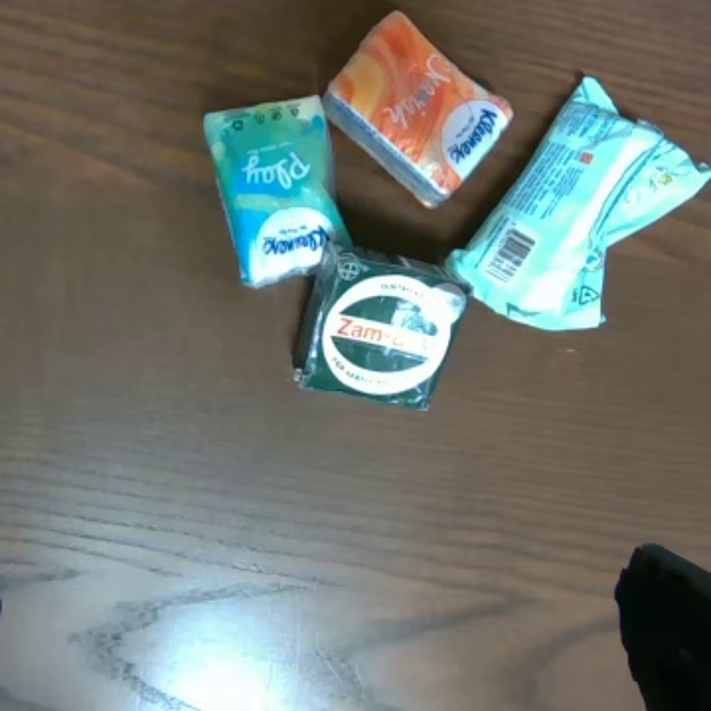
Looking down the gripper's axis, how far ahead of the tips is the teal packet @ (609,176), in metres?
0.225 m in the pointing direction.
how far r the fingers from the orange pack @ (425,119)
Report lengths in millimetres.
Estimated at 240 mm.
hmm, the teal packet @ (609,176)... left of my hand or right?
Right.
